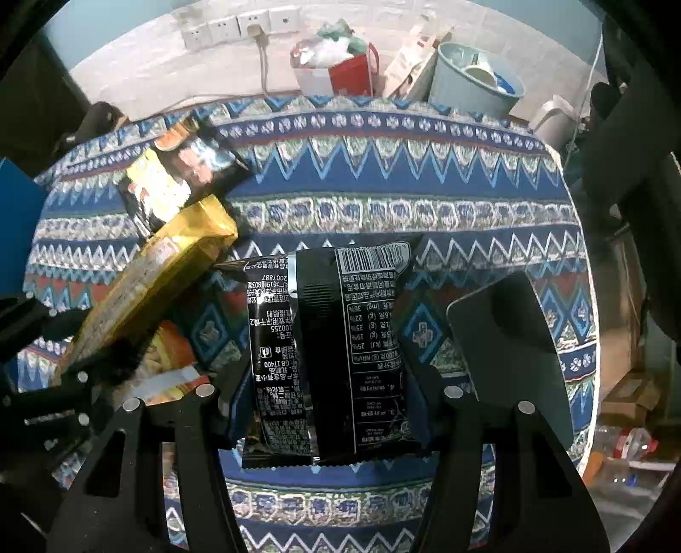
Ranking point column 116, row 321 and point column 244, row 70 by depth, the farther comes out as point column 244, row 70.
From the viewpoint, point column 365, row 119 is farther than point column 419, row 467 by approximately 5.2 cm.
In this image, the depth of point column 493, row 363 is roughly 14.2 cm.
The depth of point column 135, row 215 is 16.3 cm.
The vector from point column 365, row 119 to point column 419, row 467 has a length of 26.0 cm.
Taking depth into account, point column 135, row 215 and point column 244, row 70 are 71.4 cm apart.
